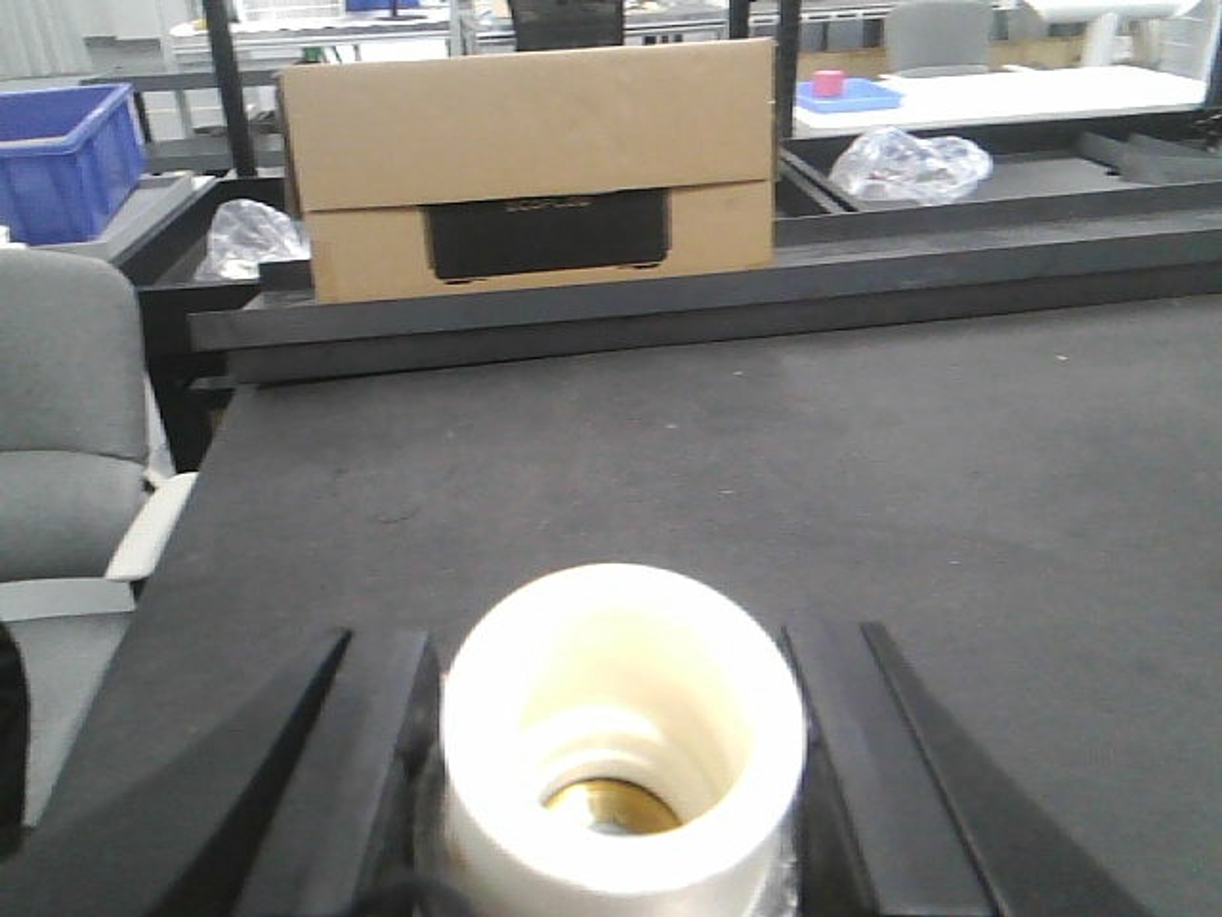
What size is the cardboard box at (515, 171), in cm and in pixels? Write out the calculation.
Real size ≈ 45.9 cm
Edges: (298, 185), (774, 156)
Size in the image = √((774 − 298)² + (185 − 156)²) = 477 px
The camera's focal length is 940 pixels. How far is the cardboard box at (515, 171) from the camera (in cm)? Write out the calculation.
Distance = focal length × real size ÷ size in the image = 940 × 45.9 ÷ 477 = 90.5 cm
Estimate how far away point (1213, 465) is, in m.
0.746
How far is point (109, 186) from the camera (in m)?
1.571
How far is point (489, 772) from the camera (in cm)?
8.8
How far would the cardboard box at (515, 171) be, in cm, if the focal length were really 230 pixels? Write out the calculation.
Distance = focal length × real size ÷ size in the image = 230 × 45.9 ÷ 477 = 22.1 cm
